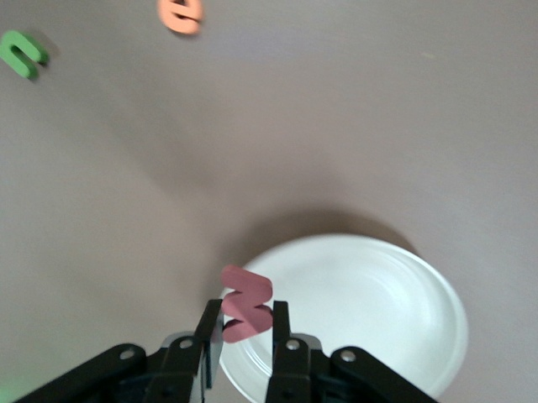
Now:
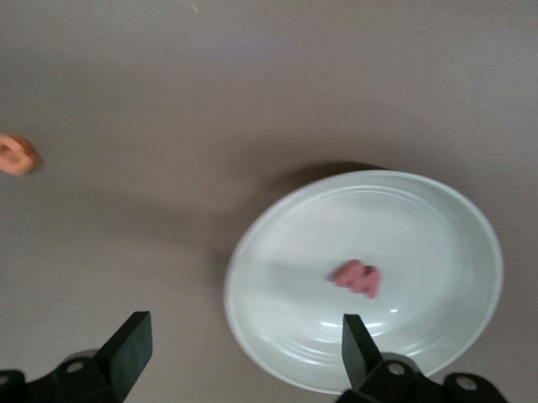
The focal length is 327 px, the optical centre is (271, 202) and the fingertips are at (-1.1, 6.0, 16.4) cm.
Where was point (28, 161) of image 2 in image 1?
[191, 25]
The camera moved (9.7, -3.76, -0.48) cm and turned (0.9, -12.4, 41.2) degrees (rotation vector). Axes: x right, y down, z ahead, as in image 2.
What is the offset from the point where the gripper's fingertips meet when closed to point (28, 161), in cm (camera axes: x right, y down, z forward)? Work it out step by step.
Match in image 1: (191, 25)
Lens distortion: small
Without the rotation = (191, 25) rotated by (-0.9, 12.4, -41.2) degrees = (170, 108)
Disparity in x = 170 - 28 = 142 px
Pixels from centre = 170 - 271 = -101 px
Depth = (focal length * move right - pixels from centre * move ahead) / disparity = (327 * 9.7 - (-101) * (-0.48)) / 142 = (3171.9 - 48.48) / 142 = 3123.42 / 142 = 22.0 cm
Right of the camera: about -16.5 cm
Down from the camera: about -2.8 cm
Offset = (right, down, depth) - fingertips = (-16.5, -2.8, 22.0) - (-1.1, 6.0, 16.4) = (-15.4, -8.8, 5.6) cm
If I closed now, would that point be between the fingertips? no
